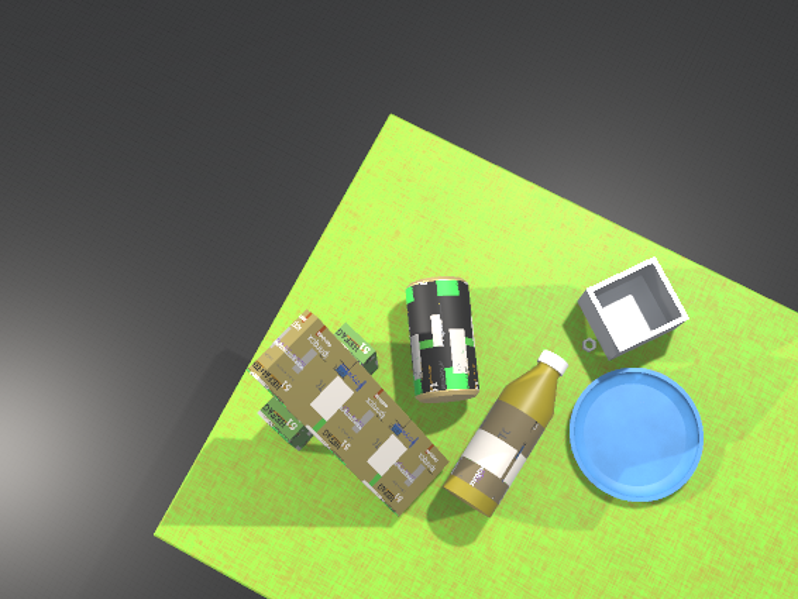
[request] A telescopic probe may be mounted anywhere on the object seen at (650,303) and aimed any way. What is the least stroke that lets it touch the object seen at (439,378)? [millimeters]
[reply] 117 millimeters
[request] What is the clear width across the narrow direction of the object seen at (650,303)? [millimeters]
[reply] 62 millimeters
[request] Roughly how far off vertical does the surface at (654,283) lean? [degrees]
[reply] 1 deg
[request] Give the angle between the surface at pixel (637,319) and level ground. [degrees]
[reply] 0 deg
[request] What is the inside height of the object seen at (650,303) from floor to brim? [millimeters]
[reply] 52 millimeters
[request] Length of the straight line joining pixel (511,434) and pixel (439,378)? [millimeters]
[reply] 90 millimeters
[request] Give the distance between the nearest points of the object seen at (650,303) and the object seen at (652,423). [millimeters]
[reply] 12 millimeters
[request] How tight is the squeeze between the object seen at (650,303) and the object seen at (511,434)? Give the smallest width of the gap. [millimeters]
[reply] 47 millimeters
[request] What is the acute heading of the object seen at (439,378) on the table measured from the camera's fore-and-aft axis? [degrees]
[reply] 3 deg
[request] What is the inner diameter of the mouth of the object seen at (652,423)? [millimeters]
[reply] 129 millimeters
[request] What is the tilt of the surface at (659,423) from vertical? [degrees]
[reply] 90 deg
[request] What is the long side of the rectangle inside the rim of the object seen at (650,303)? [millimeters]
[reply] 70 millimeters
